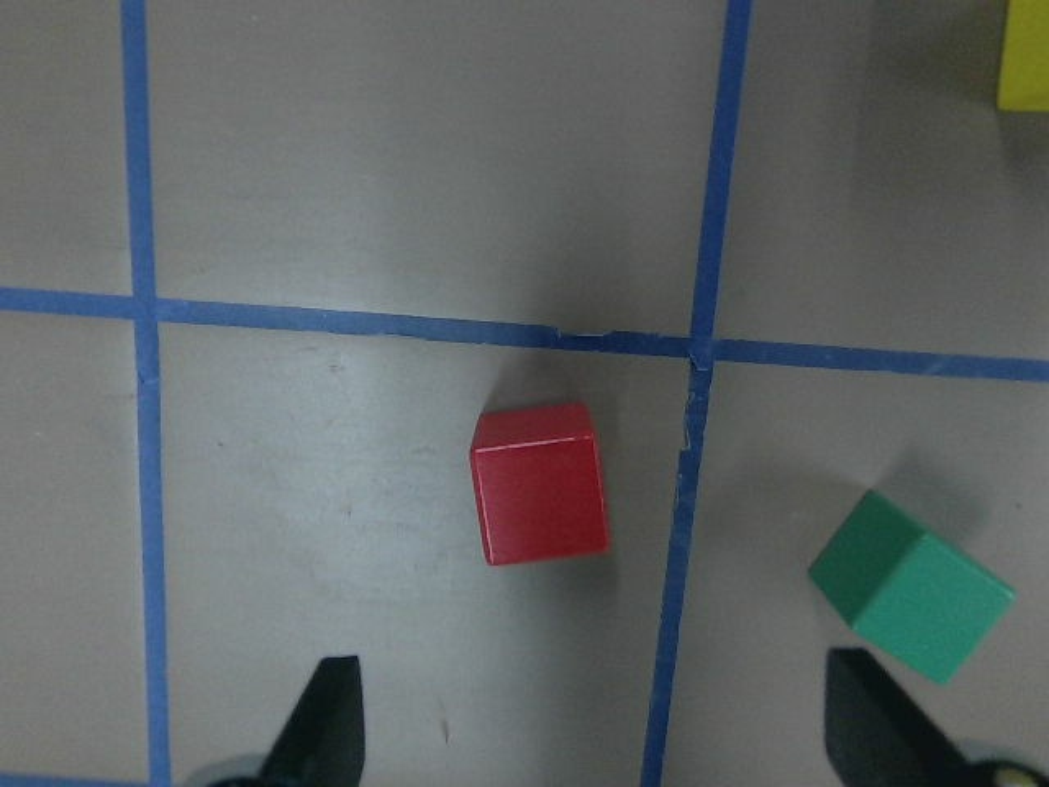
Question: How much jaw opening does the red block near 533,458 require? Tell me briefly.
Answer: 47 mm

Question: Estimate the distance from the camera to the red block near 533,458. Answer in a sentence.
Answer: Its depth is about 280 mm.

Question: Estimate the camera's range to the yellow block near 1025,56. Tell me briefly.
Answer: 285 mm from the camera.

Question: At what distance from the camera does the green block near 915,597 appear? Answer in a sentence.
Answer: The green block near 915,597 sits about 296 mm away.

